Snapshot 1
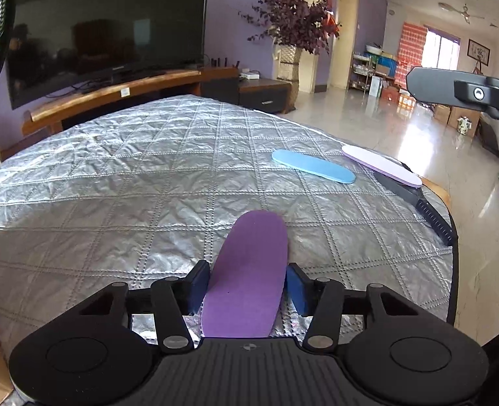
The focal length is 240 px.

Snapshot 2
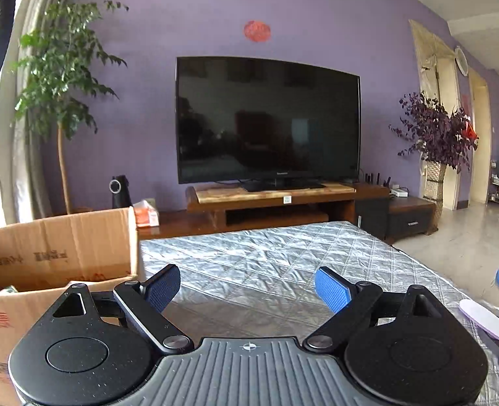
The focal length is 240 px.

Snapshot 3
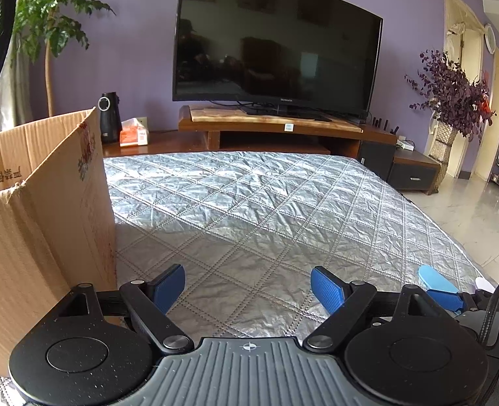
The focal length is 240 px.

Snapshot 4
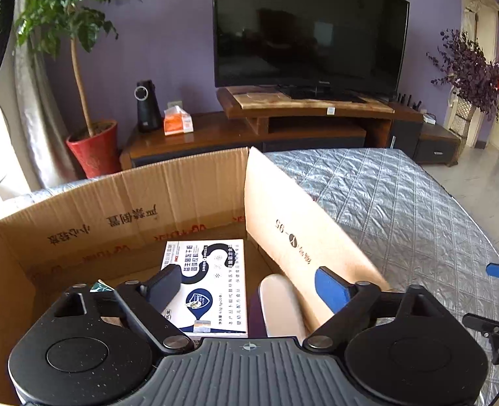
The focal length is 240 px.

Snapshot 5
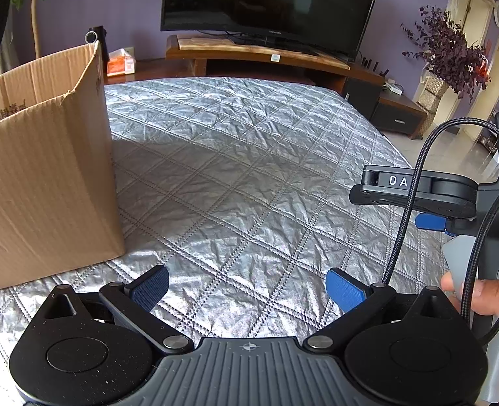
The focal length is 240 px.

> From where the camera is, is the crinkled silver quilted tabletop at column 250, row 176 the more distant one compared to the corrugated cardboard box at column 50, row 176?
yes
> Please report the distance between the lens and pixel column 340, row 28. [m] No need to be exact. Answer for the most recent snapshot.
0.96 m
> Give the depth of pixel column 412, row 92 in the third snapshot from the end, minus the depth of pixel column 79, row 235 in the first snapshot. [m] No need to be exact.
1.23 m
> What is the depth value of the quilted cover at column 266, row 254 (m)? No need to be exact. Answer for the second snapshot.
0.51 m
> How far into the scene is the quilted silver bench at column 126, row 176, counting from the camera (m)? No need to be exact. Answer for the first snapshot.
0.26 m
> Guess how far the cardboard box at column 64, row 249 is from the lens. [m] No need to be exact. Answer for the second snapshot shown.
0.28 m
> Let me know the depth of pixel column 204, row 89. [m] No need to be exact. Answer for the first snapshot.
1.13 m
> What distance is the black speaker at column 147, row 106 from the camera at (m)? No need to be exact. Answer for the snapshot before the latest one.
0.96 m
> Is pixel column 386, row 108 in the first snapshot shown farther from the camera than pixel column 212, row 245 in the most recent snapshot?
yes
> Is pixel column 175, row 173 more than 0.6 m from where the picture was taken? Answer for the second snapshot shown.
yes
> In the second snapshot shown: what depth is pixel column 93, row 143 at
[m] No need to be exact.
1.19 m
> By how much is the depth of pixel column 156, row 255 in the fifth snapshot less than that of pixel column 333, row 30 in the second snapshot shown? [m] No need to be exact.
1.18 m
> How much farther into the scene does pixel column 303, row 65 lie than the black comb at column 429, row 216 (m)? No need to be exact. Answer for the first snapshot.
2.27 m
